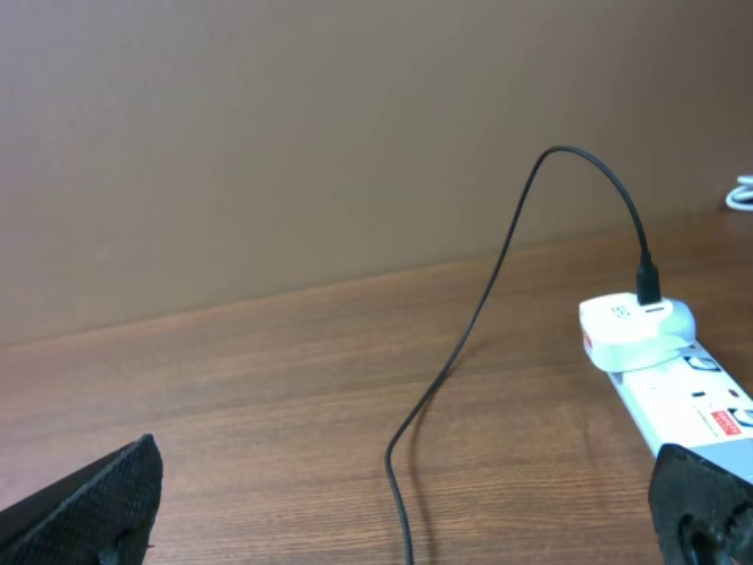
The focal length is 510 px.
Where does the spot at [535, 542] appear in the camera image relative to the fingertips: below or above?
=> below
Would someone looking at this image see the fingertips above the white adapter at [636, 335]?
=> no
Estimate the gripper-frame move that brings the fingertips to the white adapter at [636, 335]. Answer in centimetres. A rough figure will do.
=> right by 15cm, down by 10cm, forward by 22cm
